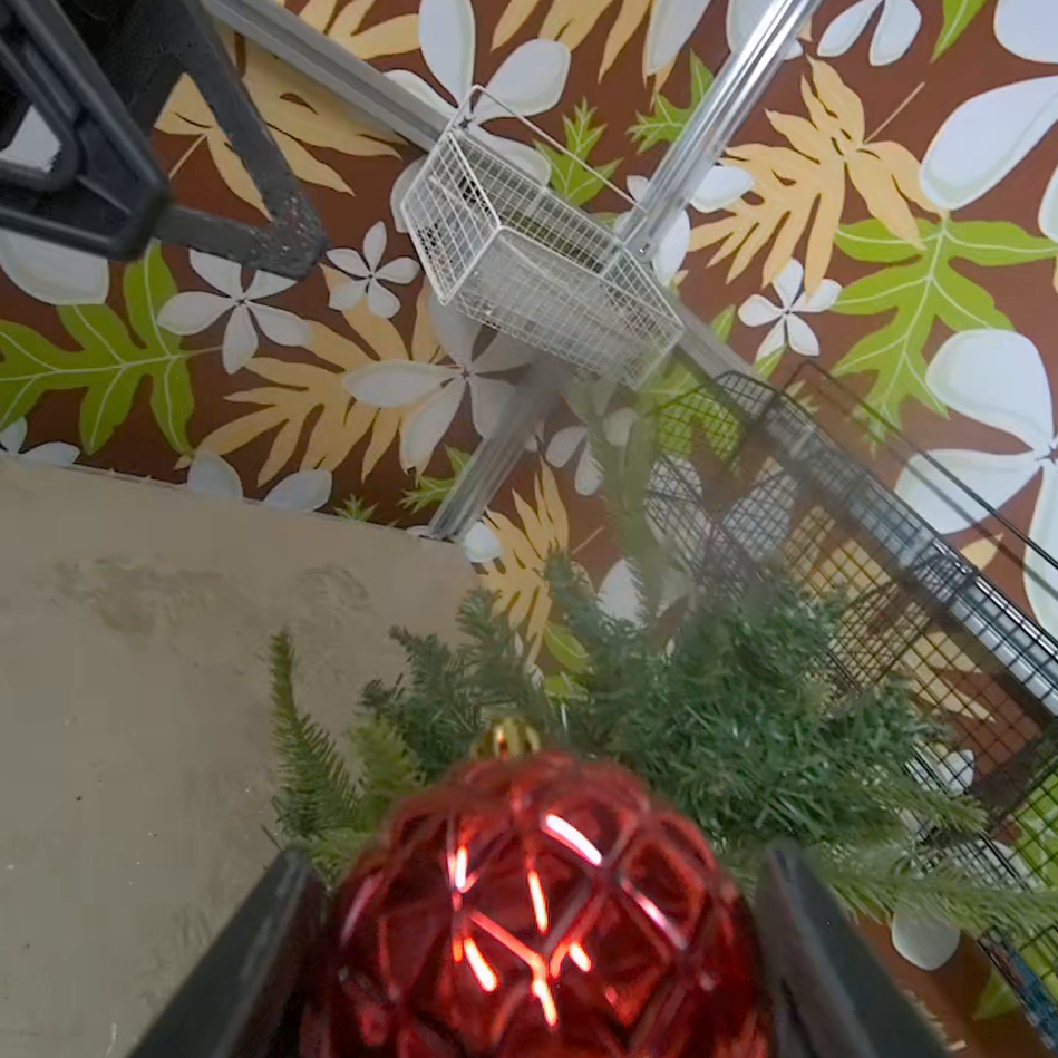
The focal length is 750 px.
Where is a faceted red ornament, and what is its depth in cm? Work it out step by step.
Pixel: (539, 955)
Edge pixels: (323, 943), (754, 943)
Size in the image = 754 - 323 = 431 px
True size ≈ 4.5 cm
Depth = focal length × true size / size in the image = 750 × 4.5 / 431 = 7.8 cm
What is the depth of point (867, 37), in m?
0.72
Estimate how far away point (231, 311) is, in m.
0.72
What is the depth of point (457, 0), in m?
0.64
